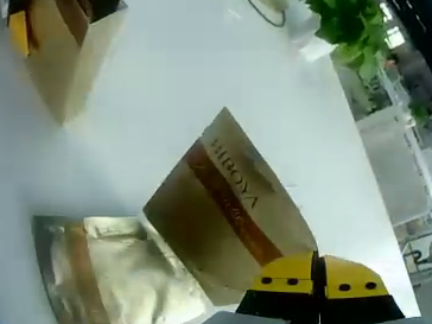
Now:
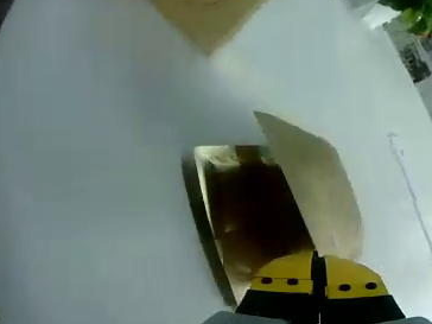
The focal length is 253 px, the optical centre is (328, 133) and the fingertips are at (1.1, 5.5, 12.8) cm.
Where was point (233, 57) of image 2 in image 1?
[92, 122]
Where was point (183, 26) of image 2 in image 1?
[44, 96]
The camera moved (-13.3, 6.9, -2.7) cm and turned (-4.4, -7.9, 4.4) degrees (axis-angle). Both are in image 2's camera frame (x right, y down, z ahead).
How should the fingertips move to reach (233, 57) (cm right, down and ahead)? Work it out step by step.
Same point in image 1: (92, 122)
Lens distortion: too large to triangulate
Estimated depth ≈ 23.5 cm
Right of the camera ≈ -9.7 cm
Down from the camera ≈ -7.6 cm
Offset = (right, down, depth) - fingertips = (-9.7, -7.6, 23.5) - (1.1, 5.5, 12.8) = (-10.8, -13.1, 10.7) cm
Between the fingers? no
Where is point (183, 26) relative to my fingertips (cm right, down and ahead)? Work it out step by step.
Same point in image 1: (44, 96)
Lens distortion: too large to triangulate
Estimated depth ≈ 18.2 cm
Right of the camera ≈ -12.9 cm
Down from the camera ≈ -9.4 cm
Offset = (right, down, depth) - fingertips = (-12.9, -9.4, 18.2) - (1.1, 5.5, 12.8) = (-14.0, -14.9, 5.4) cm
Between the fingers? no
